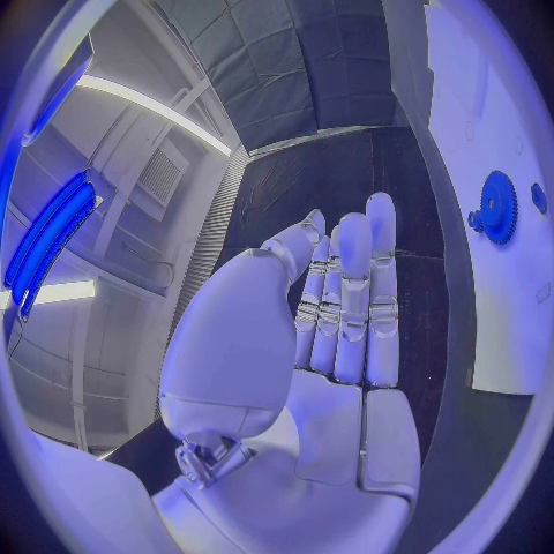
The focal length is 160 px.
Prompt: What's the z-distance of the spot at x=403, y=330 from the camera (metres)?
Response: approx. 0.563 m

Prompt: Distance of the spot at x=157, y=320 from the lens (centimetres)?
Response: approx. 119.6 cm

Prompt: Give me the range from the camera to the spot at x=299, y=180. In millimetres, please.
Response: approx. 992 mm

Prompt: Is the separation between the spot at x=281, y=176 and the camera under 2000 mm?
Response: yep

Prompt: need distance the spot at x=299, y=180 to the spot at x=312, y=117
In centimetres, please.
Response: approx. 49.2 cm

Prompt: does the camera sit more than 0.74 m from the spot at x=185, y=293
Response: yep

